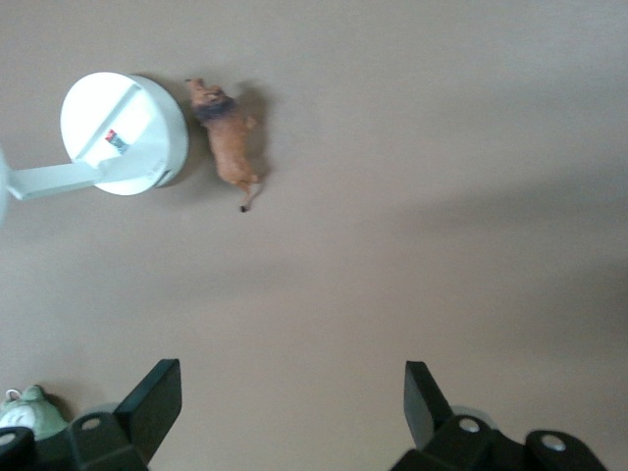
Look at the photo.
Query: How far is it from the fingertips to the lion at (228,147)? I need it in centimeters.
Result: The lion at (228,147) is 23.4 cm away.
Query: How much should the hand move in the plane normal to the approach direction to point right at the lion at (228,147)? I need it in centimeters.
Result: The gripper should go 6.9 cm left and 12.8 cm up.
